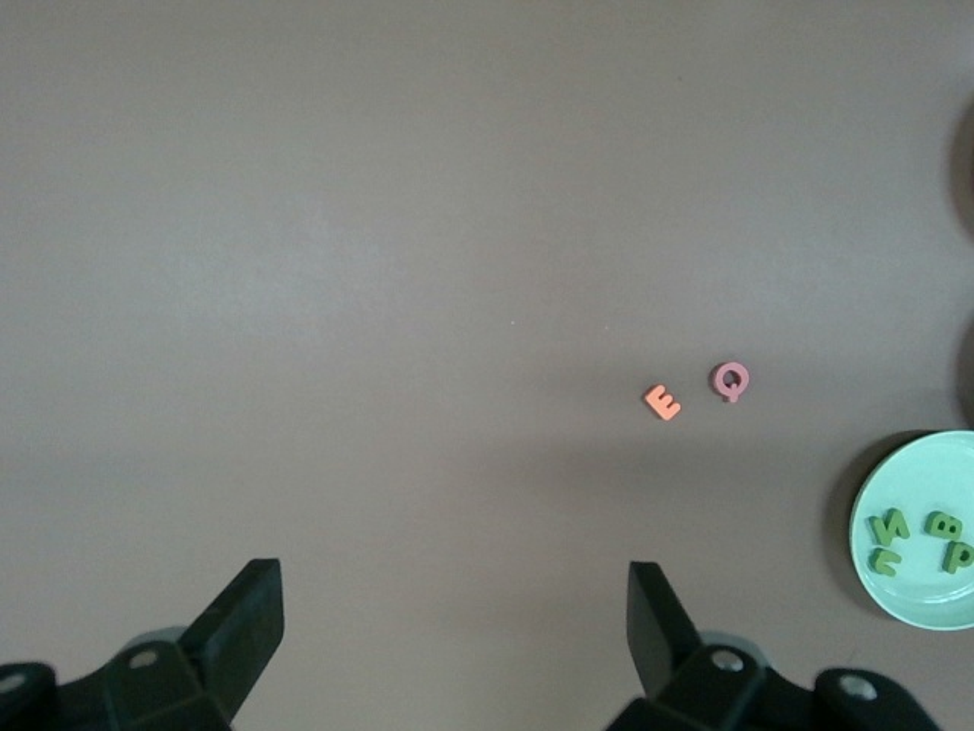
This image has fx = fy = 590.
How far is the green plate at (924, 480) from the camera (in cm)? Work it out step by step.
True size ≈ 17.8 cm
Opposite edges: (911, 443), (911, 623)
Size in pixels = 623 - 443 = 180 px
Depth = focal length × true size / size in pixels = 590 × 17.8 / 180 = 58.3 cm
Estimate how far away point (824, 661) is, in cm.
60.5
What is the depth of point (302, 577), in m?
0.581
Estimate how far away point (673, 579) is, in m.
0.592
